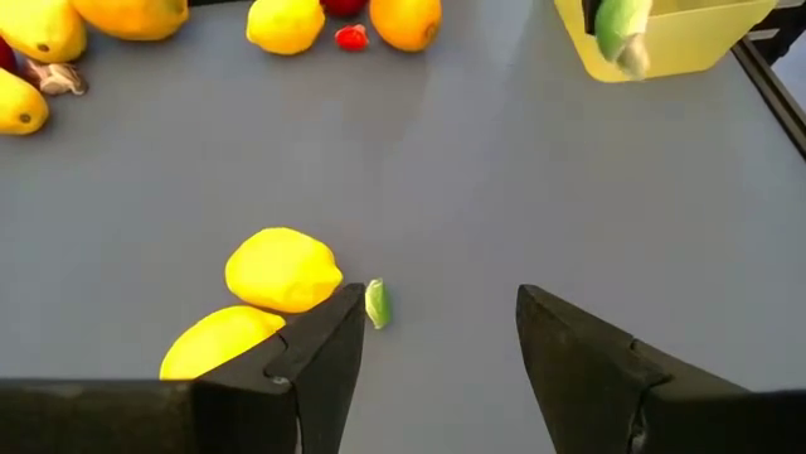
### How far vertically does the lemon at (x=239, y=325) sit from the gripper's forward line, in the gripper's own frame? Answer in cm. No need to be exact. Reply in plain English.
7 cm down in the tool frame.

### Say the depth of the lemon at (x=239, y=325). Answer in cm. No need to be exact. Reply in plain English.
I'd say 22 cm.

### How far does the arm still need to advance before the fingertips are even with the strawberry at (x=350, y=37)? Answer in cm. No need to be exact. Reply in plain English.
Around 30 cm to go.

